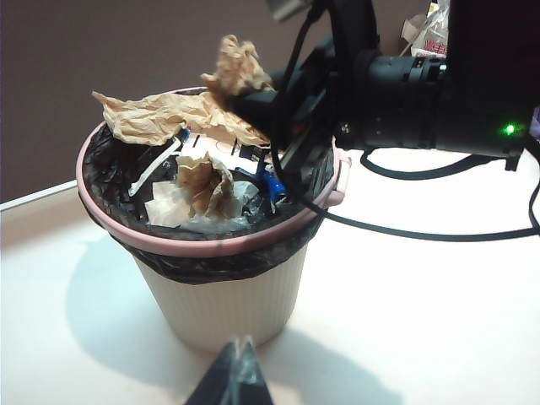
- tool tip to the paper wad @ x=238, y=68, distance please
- The distance separating the paper wad @ x=238, y=68 from the fingertips is 23.3 cm.
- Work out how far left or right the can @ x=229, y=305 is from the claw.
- Lining my fingers up with the can @ x=229, y=305 takes a sideways move of 4.2 cm left.
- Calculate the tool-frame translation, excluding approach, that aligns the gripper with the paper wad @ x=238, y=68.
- To line the gripper up with the paper wad @ x=238, y=68 in its own frame, it should move 2.2 cm left and 2.9 cm up.
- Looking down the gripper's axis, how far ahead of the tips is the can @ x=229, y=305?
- The forward offset of the can @ x=229, y=305 from the gripper's fingertips along the gripper's pointing direction is 22.7 cm.
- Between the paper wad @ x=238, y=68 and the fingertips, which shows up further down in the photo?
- The fingertips are further down in the photo.
